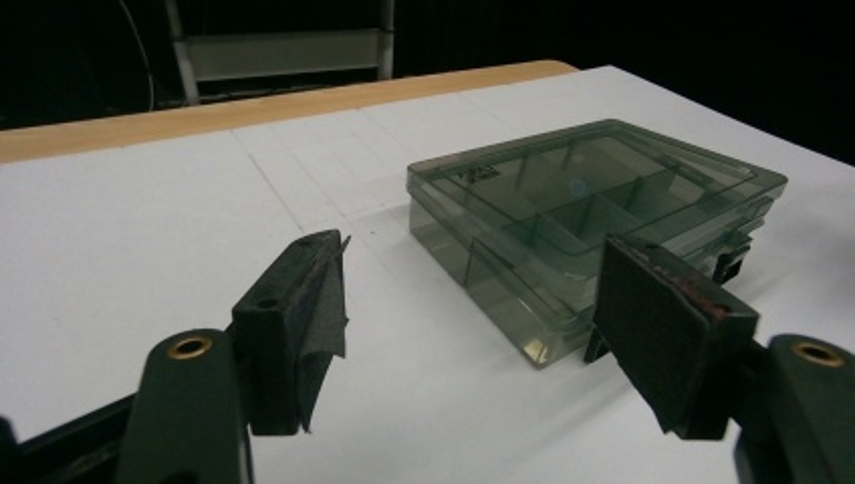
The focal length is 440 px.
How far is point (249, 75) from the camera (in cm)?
156.1
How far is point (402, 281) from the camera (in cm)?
25.5
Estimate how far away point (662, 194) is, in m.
0.29
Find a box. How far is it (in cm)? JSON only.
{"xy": [521, 202], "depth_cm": 25.6}
